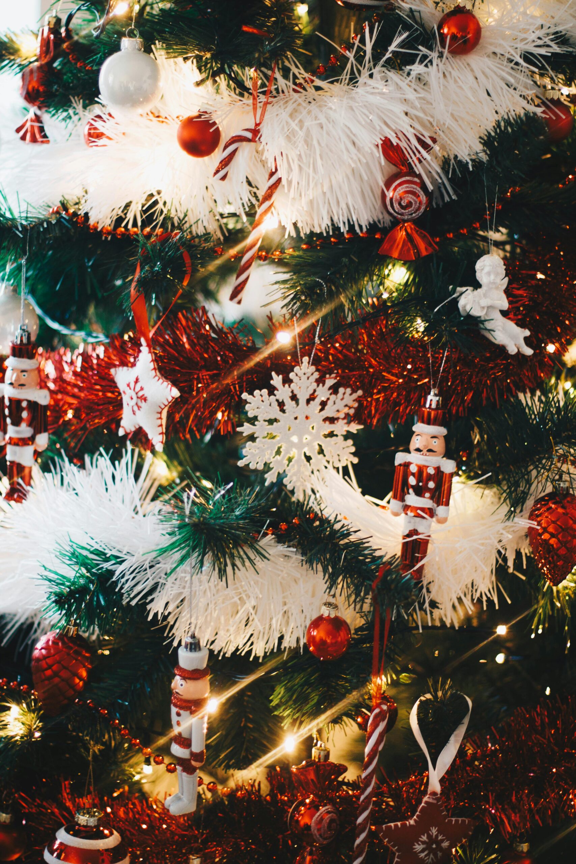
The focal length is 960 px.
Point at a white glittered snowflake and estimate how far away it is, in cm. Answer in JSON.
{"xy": [299, 429], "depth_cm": 65.7}
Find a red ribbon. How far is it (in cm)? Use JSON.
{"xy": [376, 645], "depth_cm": 62.7}
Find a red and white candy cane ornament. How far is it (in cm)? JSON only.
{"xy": [255, 233], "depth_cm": 65.0}
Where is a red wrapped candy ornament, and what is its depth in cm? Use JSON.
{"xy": [404, 207], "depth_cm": 63.9}
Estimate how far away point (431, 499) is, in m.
0.612
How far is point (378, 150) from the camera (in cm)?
64.0
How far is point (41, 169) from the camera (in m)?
0.721
